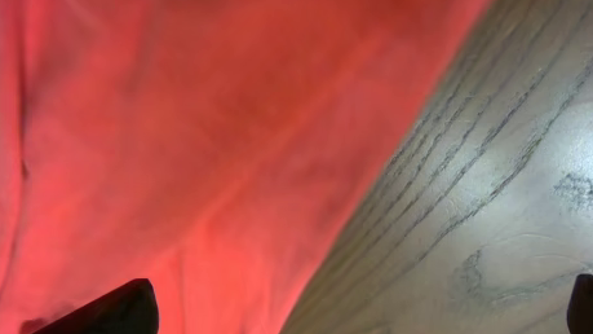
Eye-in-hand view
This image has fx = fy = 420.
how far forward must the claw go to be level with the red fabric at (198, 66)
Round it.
0.11 m
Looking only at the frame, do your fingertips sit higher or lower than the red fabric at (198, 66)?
lower
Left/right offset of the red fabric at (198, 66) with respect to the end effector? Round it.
0.07 m to the left
